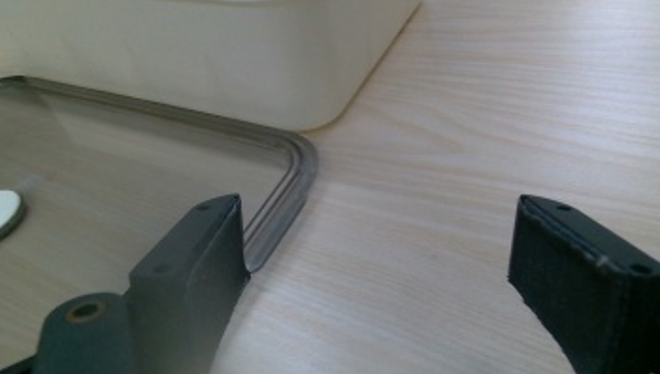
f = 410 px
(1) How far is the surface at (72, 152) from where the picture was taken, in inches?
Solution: It's about 9.6 in away.
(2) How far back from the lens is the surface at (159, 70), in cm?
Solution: The surface at (159, 70) sits about 22.9 cm away.
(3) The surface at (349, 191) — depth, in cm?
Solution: I'd say 18.8 cm.
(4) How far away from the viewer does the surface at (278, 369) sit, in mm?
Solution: I'd estimate 138 mm.
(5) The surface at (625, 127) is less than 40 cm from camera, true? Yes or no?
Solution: yes
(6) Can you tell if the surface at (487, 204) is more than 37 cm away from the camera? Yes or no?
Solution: no
